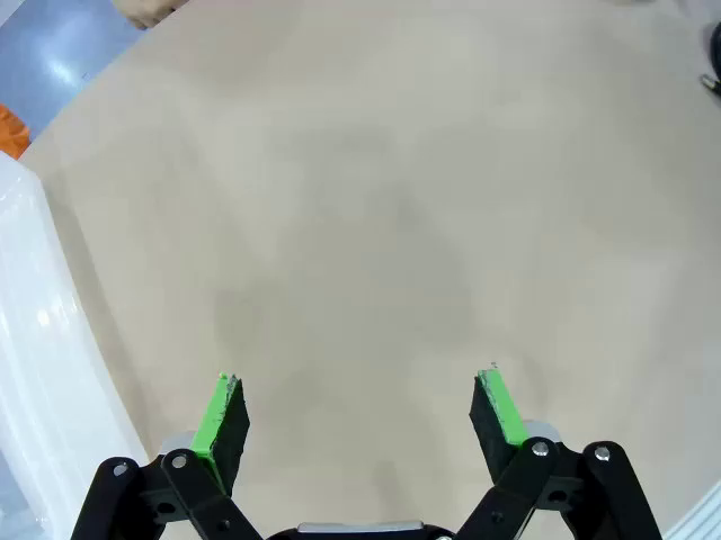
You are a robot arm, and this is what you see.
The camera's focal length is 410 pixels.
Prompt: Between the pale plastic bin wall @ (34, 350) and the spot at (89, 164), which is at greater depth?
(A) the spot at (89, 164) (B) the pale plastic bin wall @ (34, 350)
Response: A

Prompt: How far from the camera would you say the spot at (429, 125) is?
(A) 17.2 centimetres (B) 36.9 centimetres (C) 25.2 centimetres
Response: C

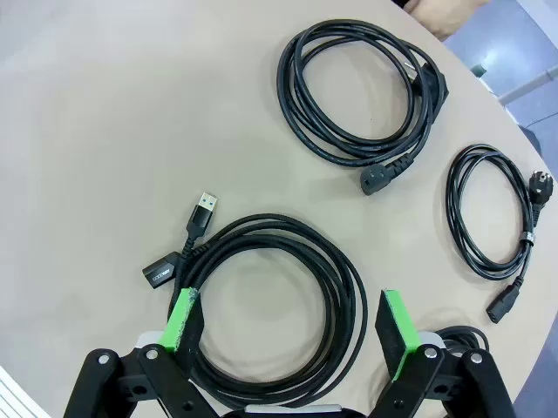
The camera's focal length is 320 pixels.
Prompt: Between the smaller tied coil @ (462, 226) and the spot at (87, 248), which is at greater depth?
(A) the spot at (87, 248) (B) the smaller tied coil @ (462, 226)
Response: B

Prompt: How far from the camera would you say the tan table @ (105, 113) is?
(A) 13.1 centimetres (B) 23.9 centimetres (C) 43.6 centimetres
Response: B

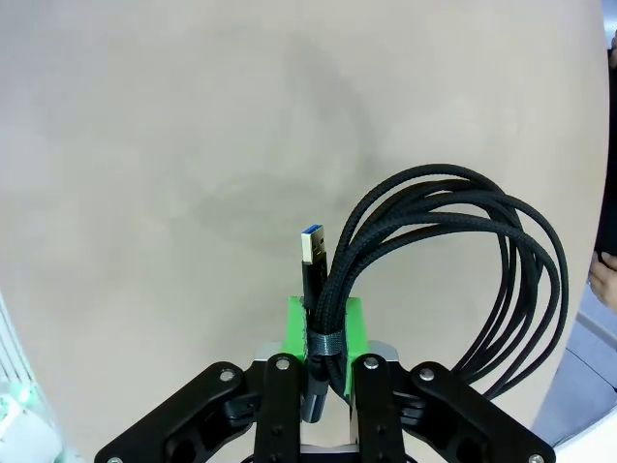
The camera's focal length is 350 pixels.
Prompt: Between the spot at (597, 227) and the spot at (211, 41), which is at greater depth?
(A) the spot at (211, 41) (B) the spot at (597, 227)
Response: B

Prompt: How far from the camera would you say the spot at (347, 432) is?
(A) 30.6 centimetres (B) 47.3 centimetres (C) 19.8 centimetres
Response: A

